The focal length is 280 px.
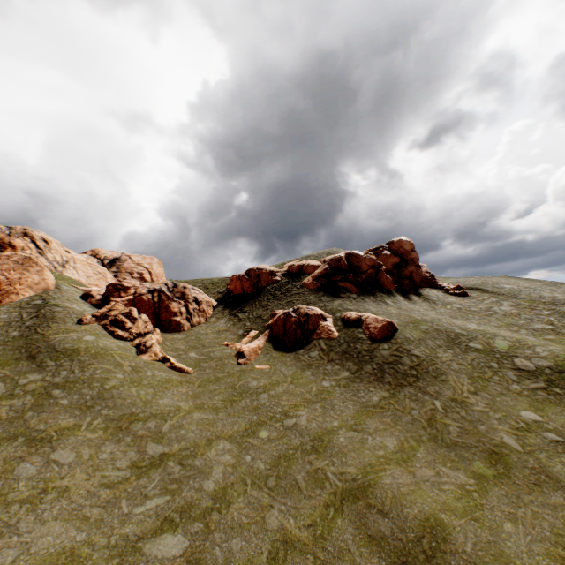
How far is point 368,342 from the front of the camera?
80.0 ft

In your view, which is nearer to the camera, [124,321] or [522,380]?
[522,380]

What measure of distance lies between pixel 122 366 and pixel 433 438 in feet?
67.4

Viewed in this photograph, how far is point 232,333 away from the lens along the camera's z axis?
3112 cm

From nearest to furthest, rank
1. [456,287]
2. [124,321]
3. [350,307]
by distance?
[124,321]
[350,307]
[456,287]

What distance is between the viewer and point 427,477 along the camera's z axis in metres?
13.4

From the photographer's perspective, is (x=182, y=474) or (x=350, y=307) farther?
(x=350, y=307)

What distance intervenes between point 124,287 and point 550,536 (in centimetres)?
3732

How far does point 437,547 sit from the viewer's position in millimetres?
10383

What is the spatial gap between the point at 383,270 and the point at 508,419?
21260 mm

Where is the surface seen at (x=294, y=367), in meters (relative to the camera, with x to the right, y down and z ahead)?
(0.99, 7.08, 23.48)

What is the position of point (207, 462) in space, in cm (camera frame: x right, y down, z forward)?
(-379, 913, 1435)

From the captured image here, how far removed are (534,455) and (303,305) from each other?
63.5 ft

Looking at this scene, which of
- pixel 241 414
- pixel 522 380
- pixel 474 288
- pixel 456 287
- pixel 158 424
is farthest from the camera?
pixel 474 288

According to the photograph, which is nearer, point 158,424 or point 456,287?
point 158,424

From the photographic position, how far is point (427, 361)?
2173 centimetres

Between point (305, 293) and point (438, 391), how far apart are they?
57.9 ft

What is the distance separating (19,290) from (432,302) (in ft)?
152

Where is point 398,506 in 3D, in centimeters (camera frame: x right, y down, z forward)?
(489, 943, 1190)

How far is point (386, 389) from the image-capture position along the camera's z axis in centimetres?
1995

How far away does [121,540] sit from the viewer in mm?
10594

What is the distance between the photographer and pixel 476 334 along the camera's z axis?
25688 millimetres

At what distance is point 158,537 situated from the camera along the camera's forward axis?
1094cm
